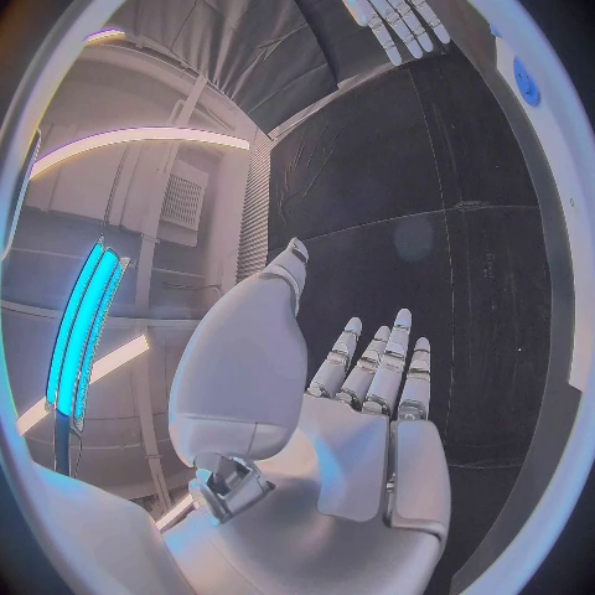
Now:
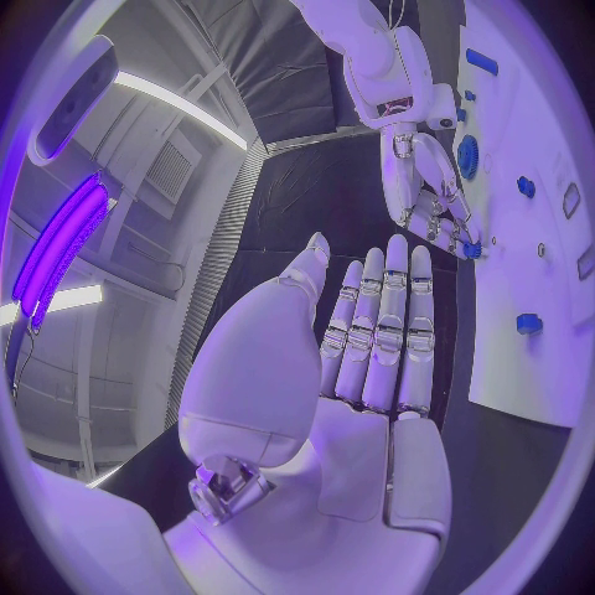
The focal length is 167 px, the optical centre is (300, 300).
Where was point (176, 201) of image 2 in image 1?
[197, 226]
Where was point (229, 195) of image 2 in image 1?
[246, 199]
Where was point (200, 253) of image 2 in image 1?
[232, 267]
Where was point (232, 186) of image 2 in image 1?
[246, 190]
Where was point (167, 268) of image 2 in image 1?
[205, 292]
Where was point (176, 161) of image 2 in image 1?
[185, 190]
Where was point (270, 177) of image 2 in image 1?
[283, 164]
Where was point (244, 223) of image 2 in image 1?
[268, 222]
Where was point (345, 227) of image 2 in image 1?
[379, 187]
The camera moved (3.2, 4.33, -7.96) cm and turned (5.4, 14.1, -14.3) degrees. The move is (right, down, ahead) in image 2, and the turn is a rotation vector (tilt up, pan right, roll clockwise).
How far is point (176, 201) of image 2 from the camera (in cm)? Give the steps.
Match in image 1: (197, 226)
Lens distortion: too large to triangulate
Depth ≈ 161.1 cm
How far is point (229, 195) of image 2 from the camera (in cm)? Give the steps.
Match in image 1: (246, 199)
Lens distortion: too large to triangulate
Depth ≈ 147.2 cm
